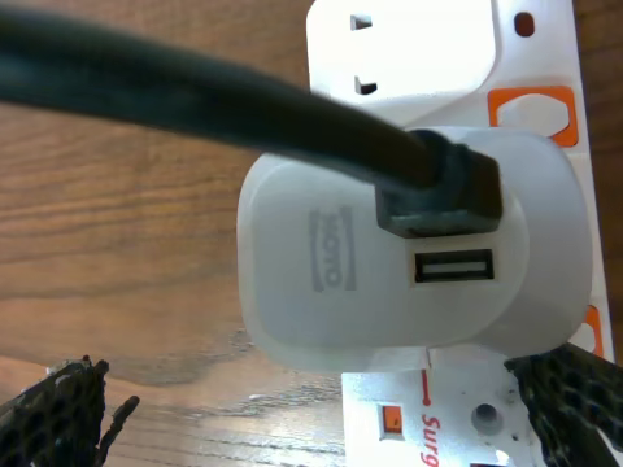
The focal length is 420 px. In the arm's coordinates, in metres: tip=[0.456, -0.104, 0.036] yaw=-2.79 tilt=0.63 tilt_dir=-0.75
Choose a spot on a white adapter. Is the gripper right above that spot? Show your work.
White adapter: at (362, 297)
Where the gripper would land: (341, 354)
Error right in the picture ≈ 0.018 m
Error up in the picture ≈ 0.020 m
Picture right, in the arm's axes = (cos(yaw), sin(yaw)) = (cos(-2.79), sin(-2.79)) = (-0.939, -0.344)
Picture up, in the arm's axes = (-sin(yaw), cos(yaw)) = (0.344, -0.939)
Move = error right × picture right + error up × picture up = 0.018 × (-0.939, -0.344) + 0.020 × (0.344, -0.939) = (-0.010, -0.025) m
Target = tip + move = (0.456, -0.104) + (-0.010, -0.025) = (0.446, -0.129) m
Length of the move = √((-0.010)² + (-0.025)²) = 0.027 m
Lined up (within 0.02 m)? 0.027 ≥ 0.02, so no
